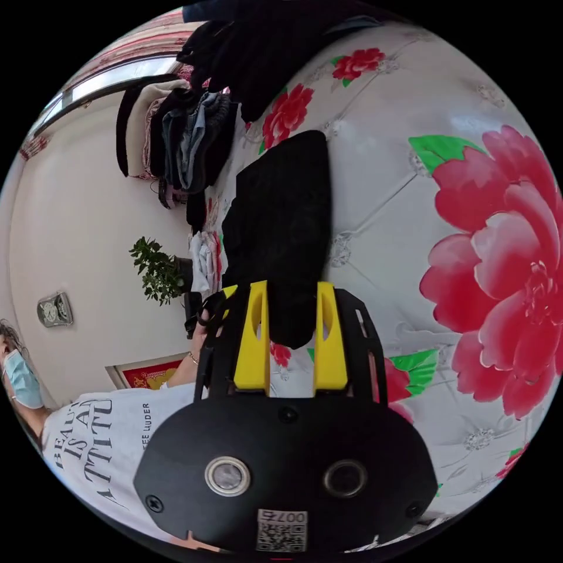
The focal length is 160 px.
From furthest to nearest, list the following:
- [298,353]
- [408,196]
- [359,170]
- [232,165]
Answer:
[232,165], [298,353], [359,170], [408,196]

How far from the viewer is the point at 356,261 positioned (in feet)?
0.503

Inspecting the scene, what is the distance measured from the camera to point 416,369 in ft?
0.341

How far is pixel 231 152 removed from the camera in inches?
17.87

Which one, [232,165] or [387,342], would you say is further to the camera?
[232,165]

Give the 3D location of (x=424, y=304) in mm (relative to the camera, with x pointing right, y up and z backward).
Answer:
(113, -14, -101)

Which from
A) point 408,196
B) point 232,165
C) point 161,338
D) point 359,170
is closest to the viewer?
point 408,196

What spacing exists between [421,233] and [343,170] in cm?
10.6

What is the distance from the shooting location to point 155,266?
33.40 inches

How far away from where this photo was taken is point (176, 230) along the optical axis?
4.131 feet

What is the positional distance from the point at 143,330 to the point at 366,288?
5.979 ft

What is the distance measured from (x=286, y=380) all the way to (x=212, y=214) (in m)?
0.770

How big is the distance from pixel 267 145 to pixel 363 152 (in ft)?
0.795

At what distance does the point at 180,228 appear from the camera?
4.185ft

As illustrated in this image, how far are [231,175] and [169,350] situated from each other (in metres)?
1.721

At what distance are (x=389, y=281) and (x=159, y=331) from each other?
1.819 metres

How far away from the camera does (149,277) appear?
0.870m

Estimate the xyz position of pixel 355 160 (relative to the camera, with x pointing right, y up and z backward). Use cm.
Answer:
(7.6, 12.9, -13.1)

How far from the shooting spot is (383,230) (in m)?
0.124

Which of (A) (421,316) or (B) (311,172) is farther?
(B) (311,172)

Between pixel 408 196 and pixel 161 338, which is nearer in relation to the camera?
pixel 408 196

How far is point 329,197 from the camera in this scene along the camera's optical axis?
159 mm

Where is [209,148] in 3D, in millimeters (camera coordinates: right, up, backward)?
(-252, 475, -416)
